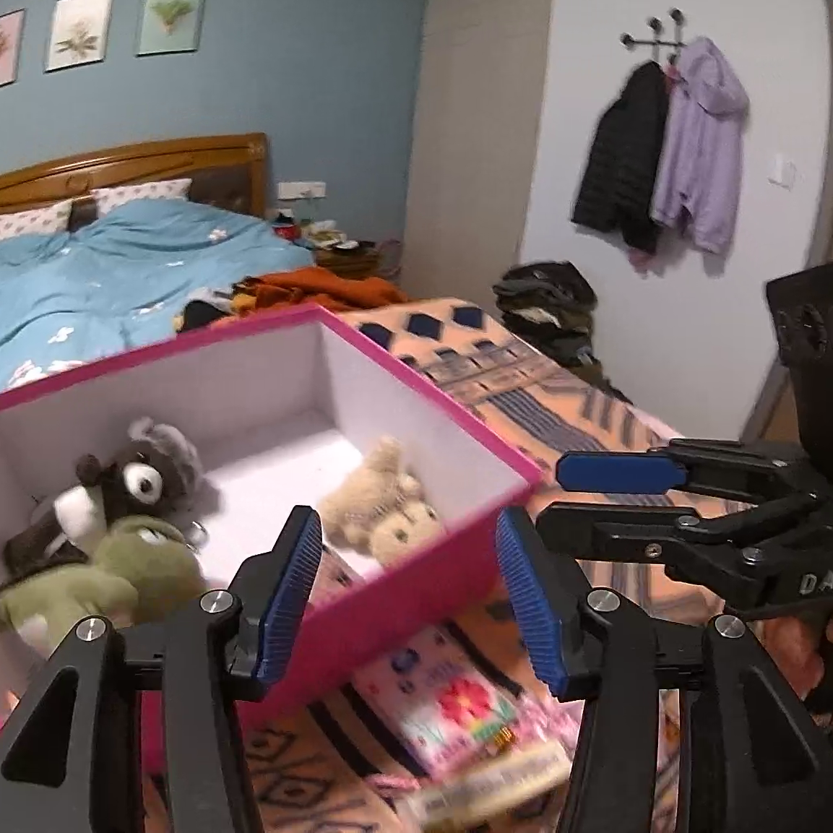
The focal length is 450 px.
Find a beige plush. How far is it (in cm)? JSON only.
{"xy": [413, 524], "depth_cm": 27.4}
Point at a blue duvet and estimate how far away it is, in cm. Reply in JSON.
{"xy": [32, 332], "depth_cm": 65.7}
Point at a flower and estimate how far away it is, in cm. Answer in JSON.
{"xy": [465, 701], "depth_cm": 18.6}
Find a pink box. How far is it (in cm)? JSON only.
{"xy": [281, 400], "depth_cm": 38.4}
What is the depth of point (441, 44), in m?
1.755
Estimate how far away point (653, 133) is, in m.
1.059
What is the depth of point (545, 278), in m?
1.521
